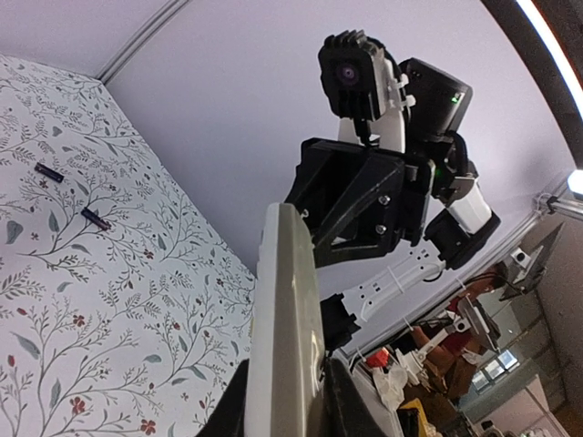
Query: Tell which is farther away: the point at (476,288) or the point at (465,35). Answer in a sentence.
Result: The point at (476,288) is the more distant one.
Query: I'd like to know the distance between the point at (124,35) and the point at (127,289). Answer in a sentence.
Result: That's roughly 62.2 centimetres.
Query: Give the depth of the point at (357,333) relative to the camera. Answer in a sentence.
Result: Its depth is about 79.6 centimetres.
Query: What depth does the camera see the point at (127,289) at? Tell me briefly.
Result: Somewhere near 33.7 centimetres.
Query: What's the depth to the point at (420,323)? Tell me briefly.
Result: 76.1 centimetres.
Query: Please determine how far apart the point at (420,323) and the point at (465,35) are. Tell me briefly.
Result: Around 77.5 centimetres.
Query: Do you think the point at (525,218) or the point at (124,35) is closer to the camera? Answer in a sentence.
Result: The point at (124,35) is nearer the lens.
